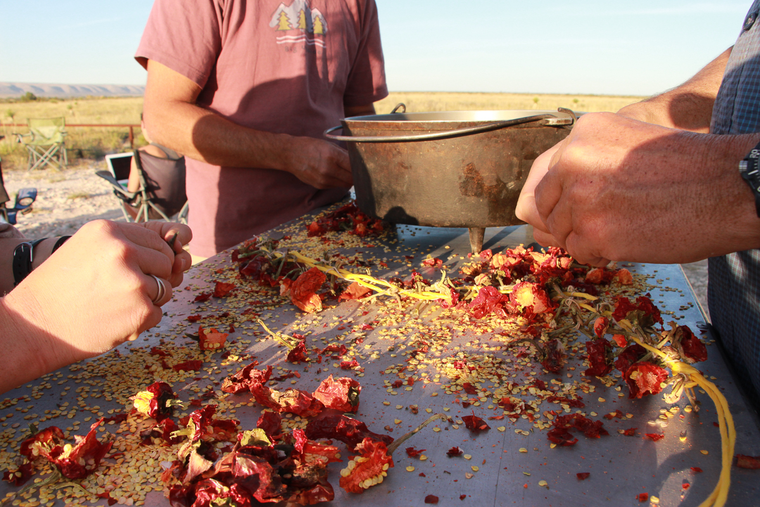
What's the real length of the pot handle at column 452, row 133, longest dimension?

approximately 31.9 centimetres

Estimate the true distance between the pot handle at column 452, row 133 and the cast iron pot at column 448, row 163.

approximately 5.9 centimetres

